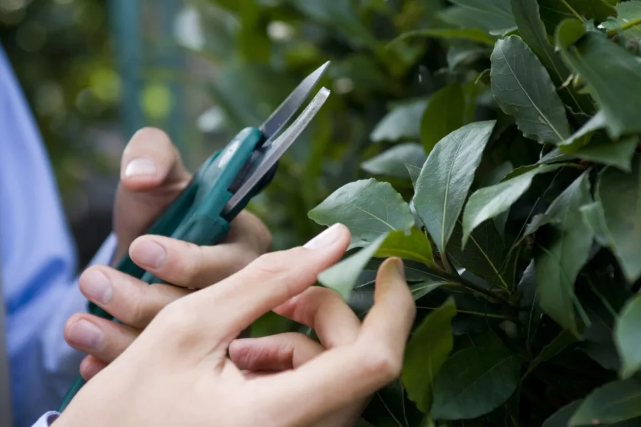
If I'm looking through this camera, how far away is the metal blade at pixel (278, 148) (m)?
0.369 meters
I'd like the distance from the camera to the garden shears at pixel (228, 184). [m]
0.385 meters
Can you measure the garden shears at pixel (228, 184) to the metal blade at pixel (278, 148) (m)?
0.031 meters
